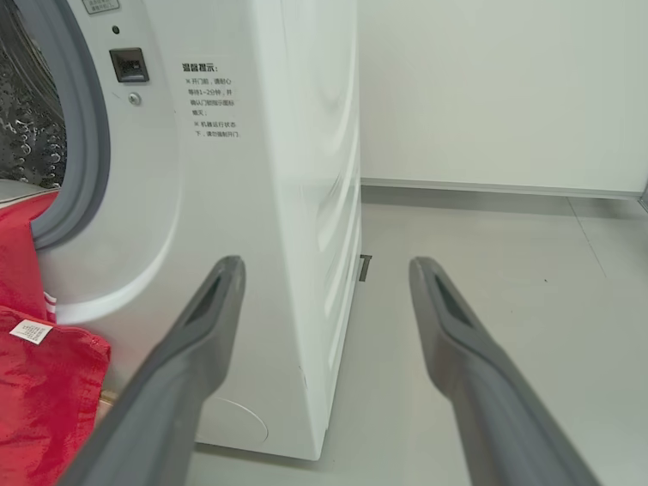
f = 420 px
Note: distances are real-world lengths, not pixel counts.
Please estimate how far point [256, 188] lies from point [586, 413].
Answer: About 49.6 centimeters.
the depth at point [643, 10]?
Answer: About 66.8 centimeters.
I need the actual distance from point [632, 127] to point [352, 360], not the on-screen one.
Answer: About 63.8 centimeters.
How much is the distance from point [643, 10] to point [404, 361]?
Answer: About 65.2 centimeters.
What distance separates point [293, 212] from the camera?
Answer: About 29.7 centimeters.
